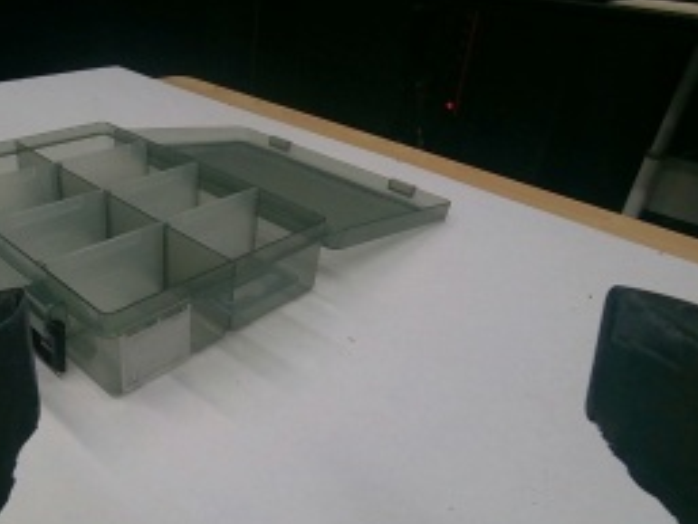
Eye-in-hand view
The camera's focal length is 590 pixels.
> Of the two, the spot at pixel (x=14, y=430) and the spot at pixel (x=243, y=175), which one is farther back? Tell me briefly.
The spot at pixel (x=243, y=175) lies farther out.
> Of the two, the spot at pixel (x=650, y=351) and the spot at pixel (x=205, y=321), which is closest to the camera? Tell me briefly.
The spot at pixel (x=650, y=351) is in front.
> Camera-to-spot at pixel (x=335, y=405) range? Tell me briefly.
I'd estimate 24.2 cm.
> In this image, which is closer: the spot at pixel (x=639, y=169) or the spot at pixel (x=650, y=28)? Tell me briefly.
The spot at pixel (x=650, y=28) is closer to the camera.
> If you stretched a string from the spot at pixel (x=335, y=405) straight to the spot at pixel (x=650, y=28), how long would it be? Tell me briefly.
Around 107.7 cm.
